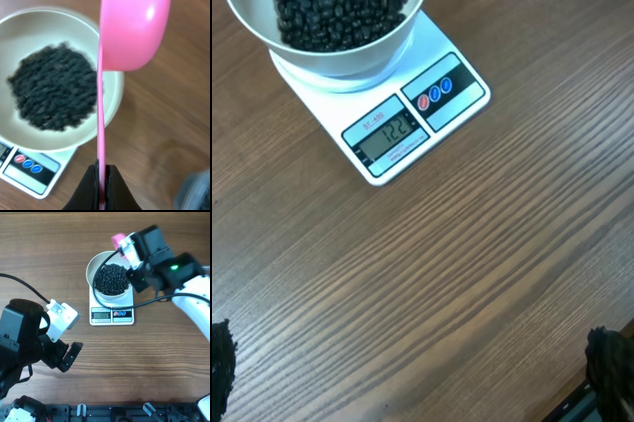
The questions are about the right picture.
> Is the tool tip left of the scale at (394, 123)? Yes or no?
No
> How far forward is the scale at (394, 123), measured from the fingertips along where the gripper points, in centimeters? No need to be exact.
30 cm ahead.
